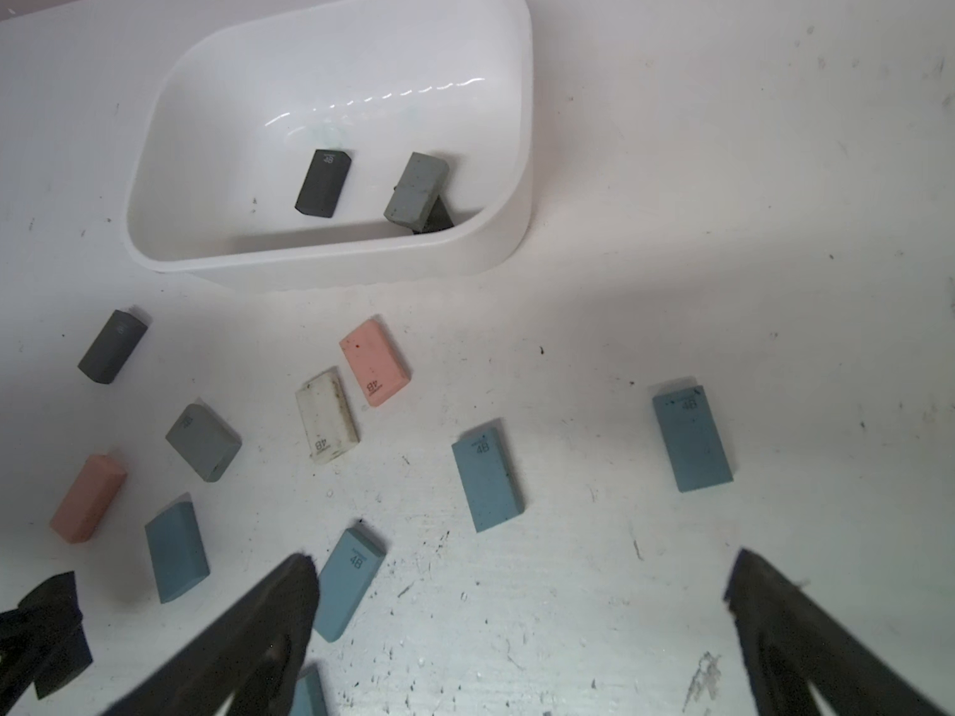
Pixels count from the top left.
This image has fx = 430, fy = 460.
Looking from the camera, where would a wedge on the blue eraser at (684,412) stop it from drifting sideways into the pink eraser at (99,481), right or left?
=> Left.
Holding the black eraser at (116,341) still, which way must the gripper be shifted, left or right as the camera sees it, to end up at the black eraser at (116,341)?
=> Left.
Nudge the blue eraser at (684,412) a little rightward in the picture: are the pink eraser at (99,481) and the blue eraser at (684,412) then further apart or closer together?
=> Further apart.
If the photo were read like a map with north at the top, which of the pink eraser at (99,481) or the black eraser at (116,341) would be further south?
=> The pink eraser.
